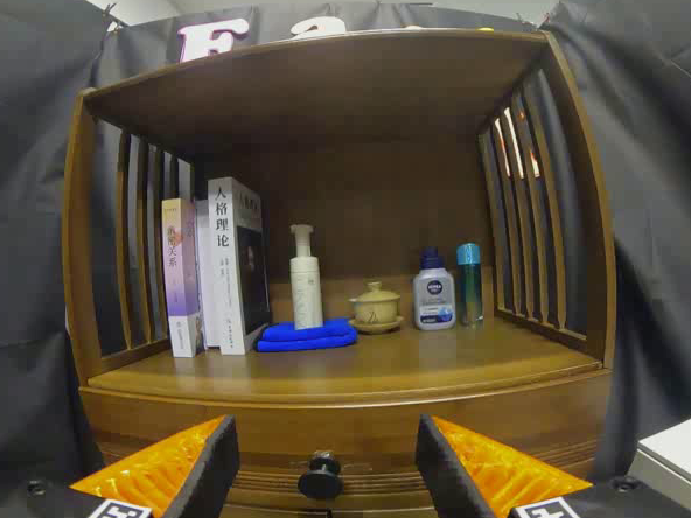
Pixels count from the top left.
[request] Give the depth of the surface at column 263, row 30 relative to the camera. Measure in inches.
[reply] About 56.8 inches.
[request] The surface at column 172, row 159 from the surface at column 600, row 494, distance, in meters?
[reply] I'd say 0.692 meters.
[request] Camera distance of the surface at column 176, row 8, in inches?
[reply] Looks like 74.5 inches.
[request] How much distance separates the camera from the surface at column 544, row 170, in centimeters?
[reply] I'd estimate 39.9 centimeters.
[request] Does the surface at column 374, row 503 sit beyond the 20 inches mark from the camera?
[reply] Nope
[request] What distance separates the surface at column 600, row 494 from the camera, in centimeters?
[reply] 6.1 centimeters or so.
